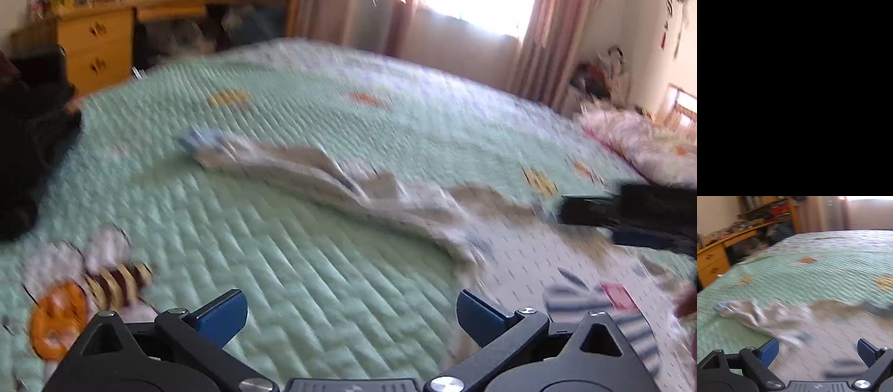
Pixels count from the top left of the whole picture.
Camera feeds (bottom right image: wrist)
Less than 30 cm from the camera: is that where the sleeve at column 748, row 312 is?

No

